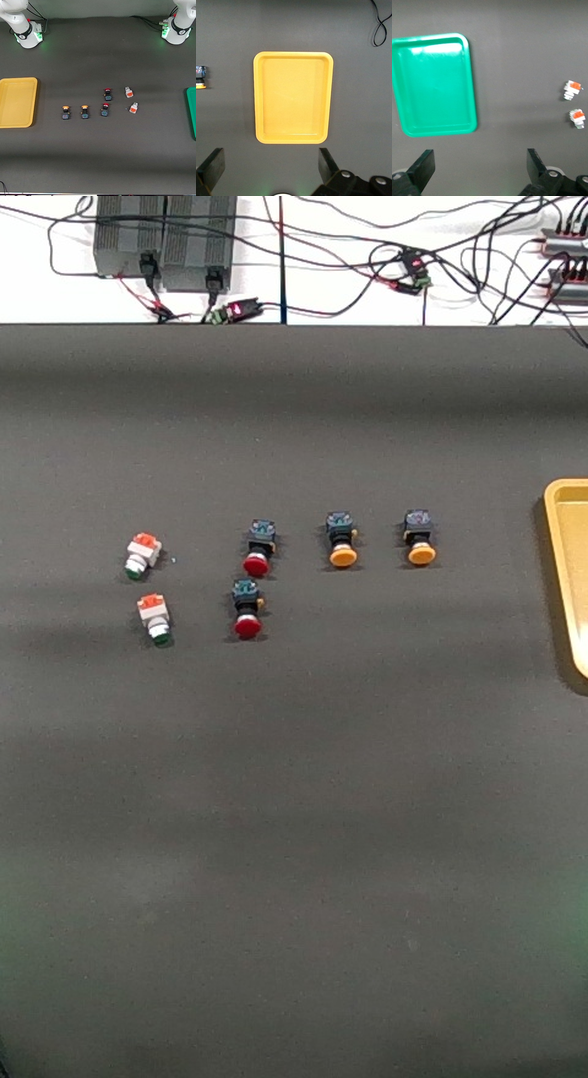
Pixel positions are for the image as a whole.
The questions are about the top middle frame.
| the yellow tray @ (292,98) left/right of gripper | right |
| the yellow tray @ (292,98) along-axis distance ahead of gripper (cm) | 42.6 |
